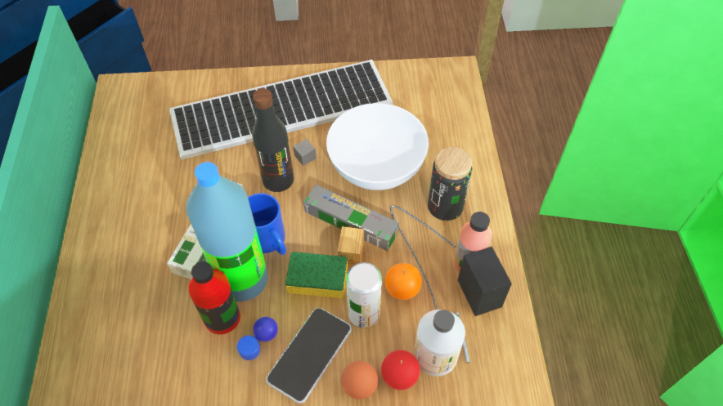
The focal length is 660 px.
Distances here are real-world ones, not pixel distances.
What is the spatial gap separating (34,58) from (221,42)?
1502mm

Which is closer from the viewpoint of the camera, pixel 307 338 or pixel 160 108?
pixel 307 338

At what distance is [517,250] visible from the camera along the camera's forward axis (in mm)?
1164

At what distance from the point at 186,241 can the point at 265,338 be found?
22.8 centimetres

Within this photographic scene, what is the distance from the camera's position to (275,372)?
3.397 feet

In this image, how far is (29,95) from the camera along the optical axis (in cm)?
113.8

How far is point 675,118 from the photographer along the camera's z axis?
172.5 cm

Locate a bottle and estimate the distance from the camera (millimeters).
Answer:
[213,298], 981 millimeters

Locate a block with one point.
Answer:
(304, 152)

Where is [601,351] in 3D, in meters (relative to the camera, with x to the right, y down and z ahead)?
(0.697, 0.432, 1.922)

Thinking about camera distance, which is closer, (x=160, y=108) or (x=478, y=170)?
(x=478, y=170)

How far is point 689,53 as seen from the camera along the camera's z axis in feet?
5.074

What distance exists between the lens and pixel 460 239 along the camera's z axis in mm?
1077

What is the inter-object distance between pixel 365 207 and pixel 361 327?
215 mm

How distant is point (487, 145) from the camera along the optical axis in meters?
1.294

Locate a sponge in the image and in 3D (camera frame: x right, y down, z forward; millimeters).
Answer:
(316, 274), at (-74, 120, 1100)

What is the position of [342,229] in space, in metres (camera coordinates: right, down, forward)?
(-0.033, 0.046, 1.136)

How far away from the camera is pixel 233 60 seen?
2.587 meters

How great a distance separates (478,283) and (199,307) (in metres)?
0.431

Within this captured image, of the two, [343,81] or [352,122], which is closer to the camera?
[352,122]
